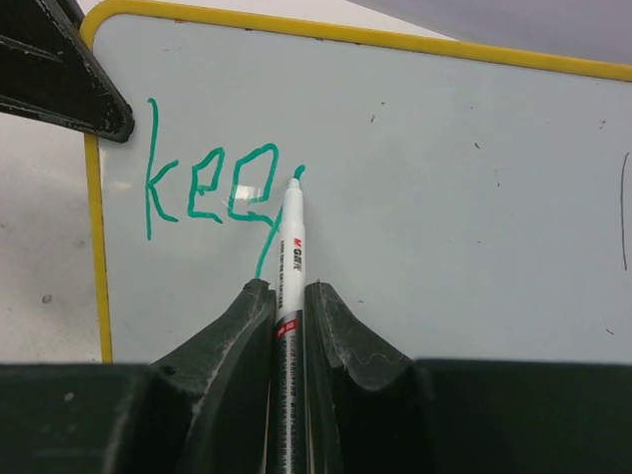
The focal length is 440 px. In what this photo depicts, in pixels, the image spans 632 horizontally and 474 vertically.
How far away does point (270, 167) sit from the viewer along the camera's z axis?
19.0 cm

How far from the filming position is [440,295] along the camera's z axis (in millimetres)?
214

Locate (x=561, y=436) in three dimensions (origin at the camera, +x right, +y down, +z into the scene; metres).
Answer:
(0.017, 0.013, 0.030)

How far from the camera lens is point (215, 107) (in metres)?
0.179

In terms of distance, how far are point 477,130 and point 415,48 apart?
0.042m

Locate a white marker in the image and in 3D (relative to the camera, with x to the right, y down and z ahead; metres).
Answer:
(289,248), at (-0.009, 0.004, 0.153)

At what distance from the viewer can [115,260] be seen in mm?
209

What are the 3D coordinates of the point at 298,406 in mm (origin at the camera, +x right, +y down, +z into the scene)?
(-4, 43, 110)

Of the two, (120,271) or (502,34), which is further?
(502,34)

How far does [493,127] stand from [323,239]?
0.086 m

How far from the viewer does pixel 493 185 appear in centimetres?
19.1

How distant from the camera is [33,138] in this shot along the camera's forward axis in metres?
0.370

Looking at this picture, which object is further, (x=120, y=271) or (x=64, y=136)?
(x=64, y=136)

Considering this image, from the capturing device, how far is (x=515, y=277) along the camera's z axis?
8.19 inches

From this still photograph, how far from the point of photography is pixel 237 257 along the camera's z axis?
209mm

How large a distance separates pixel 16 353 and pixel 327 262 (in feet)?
0.728

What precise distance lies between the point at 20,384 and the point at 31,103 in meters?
0.174

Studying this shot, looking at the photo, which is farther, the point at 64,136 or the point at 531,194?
the point at 64,136

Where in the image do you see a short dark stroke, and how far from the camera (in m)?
(622, 212), 0.194 m
